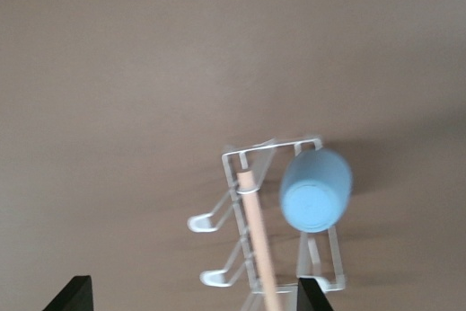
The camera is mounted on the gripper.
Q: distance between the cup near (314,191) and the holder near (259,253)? 8.0 centimeters
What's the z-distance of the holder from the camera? 33.8 centimeters
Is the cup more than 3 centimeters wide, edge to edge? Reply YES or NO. YES
